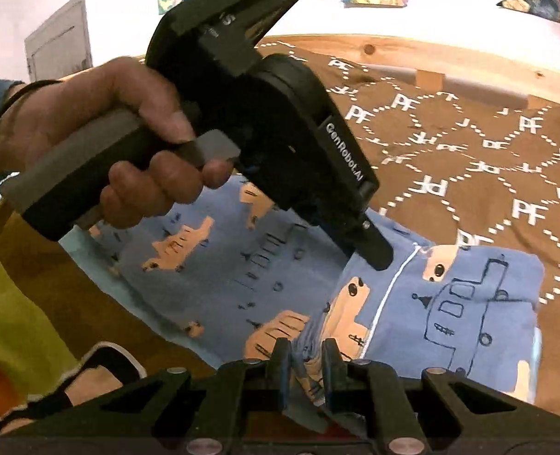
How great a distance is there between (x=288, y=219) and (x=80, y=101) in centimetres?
21.9

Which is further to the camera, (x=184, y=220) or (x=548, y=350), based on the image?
(x=184, y=220)

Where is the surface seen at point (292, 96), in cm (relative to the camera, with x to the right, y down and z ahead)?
(0.4, -5.5, 13.8)

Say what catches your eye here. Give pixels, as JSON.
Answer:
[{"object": "pants", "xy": [454, 302]}]

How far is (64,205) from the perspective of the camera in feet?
0.47

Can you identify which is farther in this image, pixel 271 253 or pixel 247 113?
pixel 271 253

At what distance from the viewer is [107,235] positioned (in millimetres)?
335

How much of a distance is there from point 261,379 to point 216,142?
12.9 centimetres

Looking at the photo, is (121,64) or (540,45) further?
(540,45)

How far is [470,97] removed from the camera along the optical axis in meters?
0.46

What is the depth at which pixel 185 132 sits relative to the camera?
0.519ft

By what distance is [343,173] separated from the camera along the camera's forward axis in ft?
0.53

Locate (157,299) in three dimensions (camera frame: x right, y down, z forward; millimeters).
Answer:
(-105, 59, 276)

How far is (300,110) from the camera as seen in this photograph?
0.462 feet

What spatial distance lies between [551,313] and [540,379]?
67 millimetres

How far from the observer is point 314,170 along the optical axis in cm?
16.7

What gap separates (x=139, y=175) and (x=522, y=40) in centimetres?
60.4

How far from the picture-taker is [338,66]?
20.54 inches
